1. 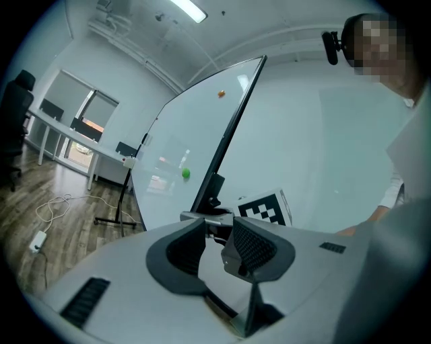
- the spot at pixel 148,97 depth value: 1.86 meters
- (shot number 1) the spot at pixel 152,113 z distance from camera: 2.05 meters
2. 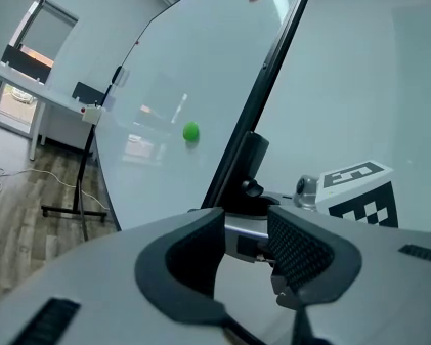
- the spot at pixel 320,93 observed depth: 0.64 meters
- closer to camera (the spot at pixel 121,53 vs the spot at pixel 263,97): the spot at pixel 263,97
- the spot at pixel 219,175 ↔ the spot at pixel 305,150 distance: 0.69 meters
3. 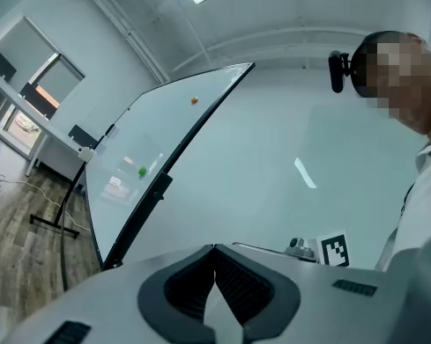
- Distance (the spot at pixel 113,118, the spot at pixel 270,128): 2.72 meters
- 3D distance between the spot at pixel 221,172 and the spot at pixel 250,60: 2.04 meters
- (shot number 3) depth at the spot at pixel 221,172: 1.09 meters
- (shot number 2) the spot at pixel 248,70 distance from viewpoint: 0.18 meters
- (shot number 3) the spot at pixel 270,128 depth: 1.12 meters
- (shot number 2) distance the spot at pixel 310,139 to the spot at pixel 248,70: 0.66 meters
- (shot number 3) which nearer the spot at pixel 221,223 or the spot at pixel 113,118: the spot at pixel 221,223
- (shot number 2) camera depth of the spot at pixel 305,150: 0.69 meters
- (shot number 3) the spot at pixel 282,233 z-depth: 0.66 meters
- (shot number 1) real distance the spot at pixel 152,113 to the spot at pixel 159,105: 0.29 meters
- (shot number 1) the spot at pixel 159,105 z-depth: 2.09 meters
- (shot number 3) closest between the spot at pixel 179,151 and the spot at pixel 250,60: the spot at pixel 179,151
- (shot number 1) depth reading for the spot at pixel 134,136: 1.91 meters
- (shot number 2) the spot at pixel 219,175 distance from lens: 0.17 meters
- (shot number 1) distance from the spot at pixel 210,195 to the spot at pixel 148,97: 2.93 meters
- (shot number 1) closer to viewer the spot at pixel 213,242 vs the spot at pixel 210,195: the spot at pixel 210,195
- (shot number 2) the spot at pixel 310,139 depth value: 0.67 meters
